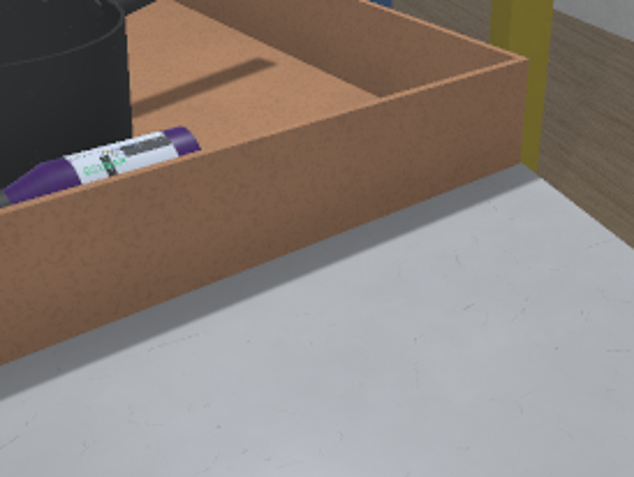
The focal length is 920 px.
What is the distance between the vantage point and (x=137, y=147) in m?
0.533

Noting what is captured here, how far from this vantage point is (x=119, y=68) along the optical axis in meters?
0.569

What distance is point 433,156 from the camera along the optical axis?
22.04 inches

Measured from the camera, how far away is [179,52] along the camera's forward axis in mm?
806

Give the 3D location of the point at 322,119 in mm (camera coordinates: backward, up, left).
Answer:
(-494, 65, -3)

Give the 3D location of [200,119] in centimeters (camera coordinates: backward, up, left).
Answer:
(-67.7, 8.8, 8.5)

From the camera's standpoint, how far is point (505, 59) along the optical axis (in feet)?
1.924

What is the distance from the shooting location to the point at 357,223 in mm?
544

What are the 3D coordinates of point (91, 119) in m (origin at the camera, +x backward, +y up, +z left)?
(-0.553, 0.072, 0.134)

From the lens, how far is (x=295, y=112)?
0.687 meters

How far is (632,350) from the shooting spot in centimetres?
44.0

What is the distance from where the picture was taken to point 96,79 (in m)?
0.546
